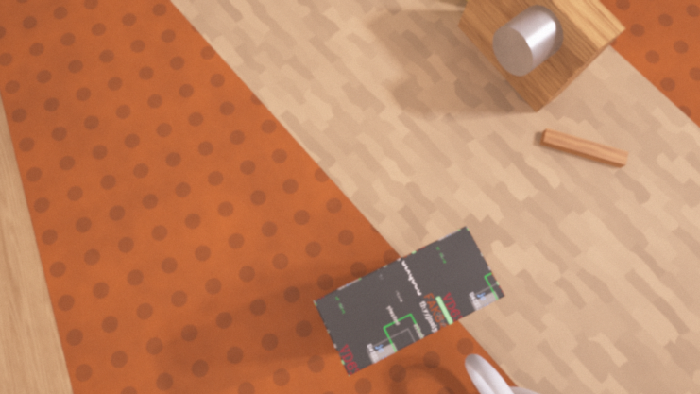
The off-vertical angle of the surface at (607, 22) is 90 degrees.
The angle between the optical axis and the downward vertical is 15 degrees.
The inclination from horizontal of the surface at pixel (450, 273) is 0 degrees.
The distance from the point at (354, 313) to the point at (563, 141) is 0.261 m.
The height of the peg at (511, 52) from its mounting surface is 0.029 m.
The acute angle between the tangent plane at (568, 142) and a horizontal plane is 1 degree.
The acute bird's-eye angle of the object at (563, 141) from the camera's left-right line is 17 degrees.
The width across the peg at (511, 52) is 0.038 m.
